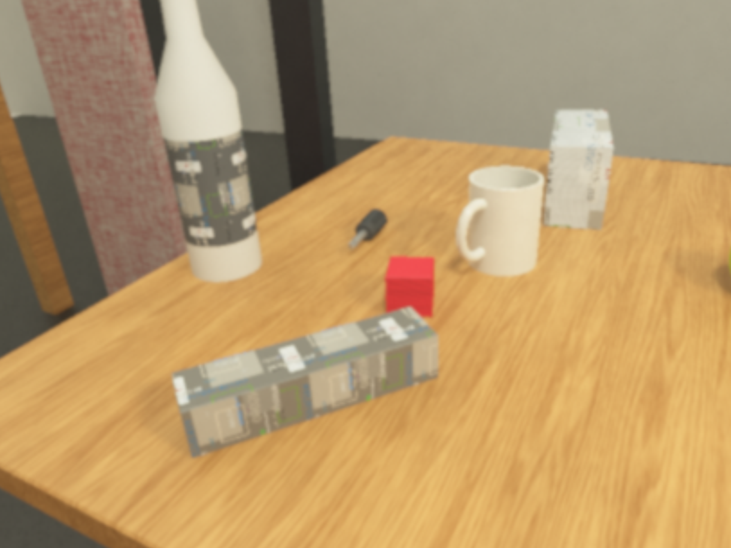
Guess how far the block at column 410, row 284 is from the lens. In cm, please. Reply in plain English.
Relative to the camera, the block at column 410, row 284 sits at a depth of 52.0 cm.
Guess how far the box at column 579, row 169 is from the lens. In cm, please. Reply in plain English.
Relative to the camera, the box at column 579, row 169 sits at a depth of 65.6 cm.
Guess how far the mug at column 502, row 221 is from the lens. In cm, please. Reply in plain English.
Relative to the camera, the mug at column 502, row 221 sits at a depth of 56.9 cm.
